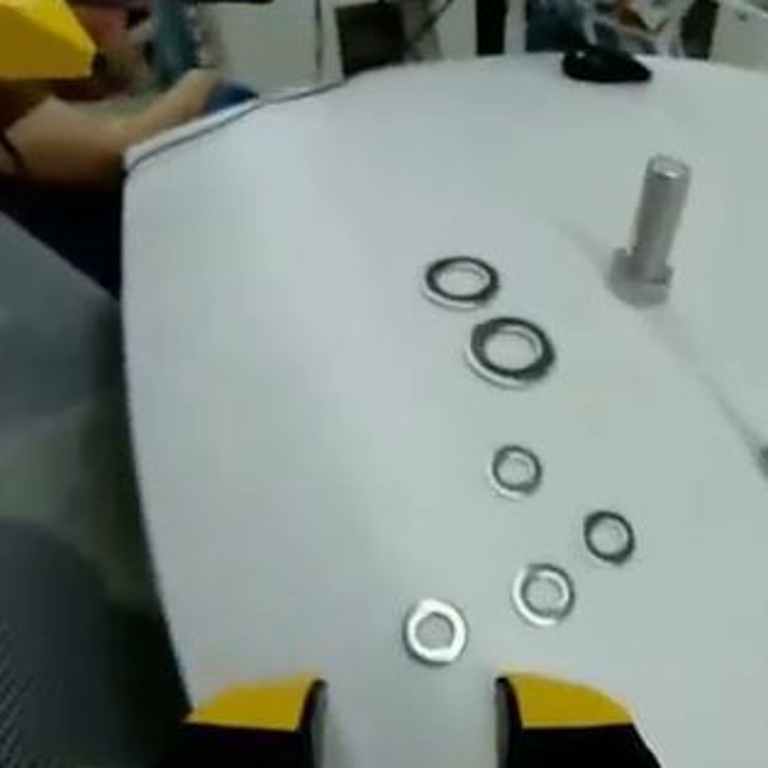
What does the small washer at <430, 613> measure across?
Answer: 1.8 cm
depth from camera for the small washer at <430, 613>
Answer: 14.9 cm
